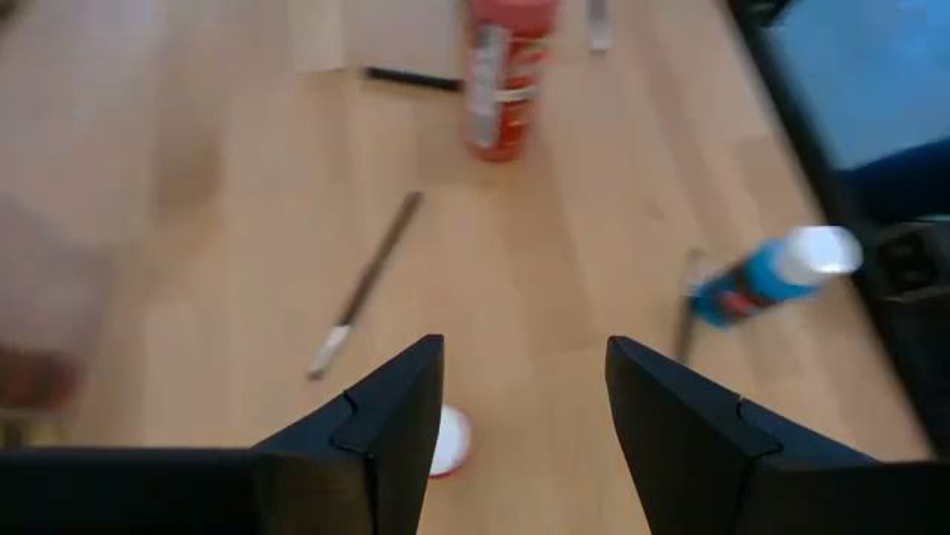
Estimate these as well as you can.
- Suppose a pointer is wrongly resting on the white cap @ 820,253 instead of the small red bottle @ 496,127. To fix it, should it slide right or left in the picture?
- left
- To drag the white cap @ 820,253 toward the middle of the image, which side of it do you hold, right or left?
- left
